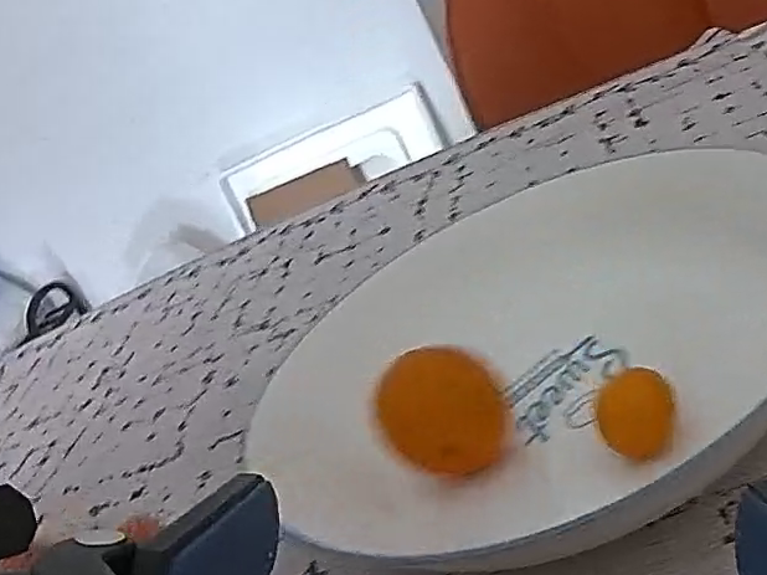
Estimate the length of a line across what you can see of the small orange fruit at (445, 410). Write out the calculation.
Physical size: about 3.7 cm
Edge pixels: (390, 444), (496, 380)
Size in the image = sqrt((496 - 390)^2 + (444 - 380)^2) = 124 px
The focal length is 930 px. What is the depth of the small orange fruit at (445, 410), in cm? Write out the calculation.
Depth = focal length * physical size / size in the image = 930 * 3.7 / 124 = 27.8 cm
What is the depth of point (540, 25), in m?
0.786
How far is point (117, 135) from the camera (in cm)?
186.0
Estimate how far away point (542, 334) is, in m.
0.341
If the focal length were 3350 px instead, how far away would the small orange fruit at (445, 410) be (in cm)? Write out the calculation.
Depth = focal length * physical size / size in the image = 3350 * 3.7 / 124 = 100.0 cm
